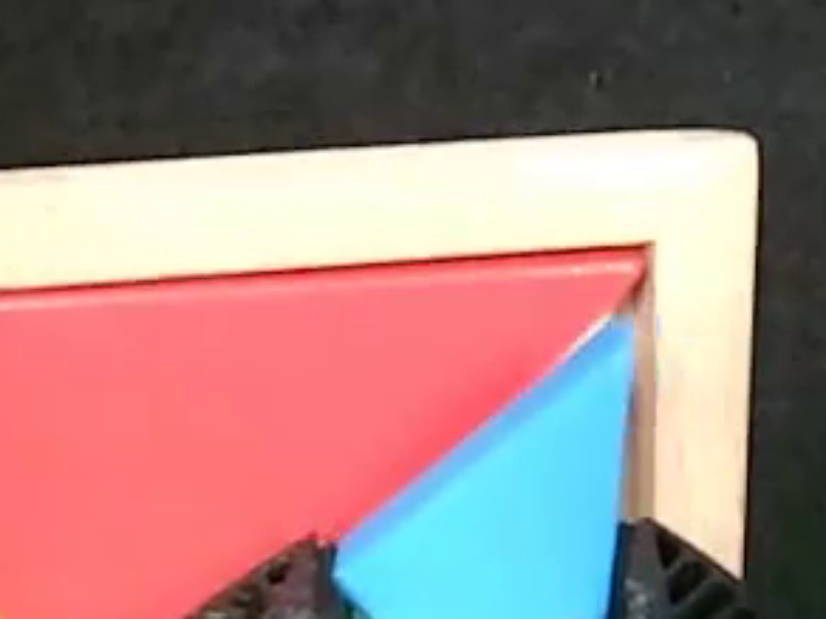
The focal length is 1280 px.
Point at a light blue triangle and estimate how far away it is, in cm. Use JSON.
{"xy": [479, 569], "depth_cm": 12.6}
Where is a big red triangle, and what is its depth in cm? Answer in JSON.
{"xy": [89, 456], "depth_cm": 13.2}
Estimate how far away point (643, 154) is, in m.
0.129
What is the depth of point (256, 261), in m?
0.128
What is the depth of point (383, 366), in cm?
13.3
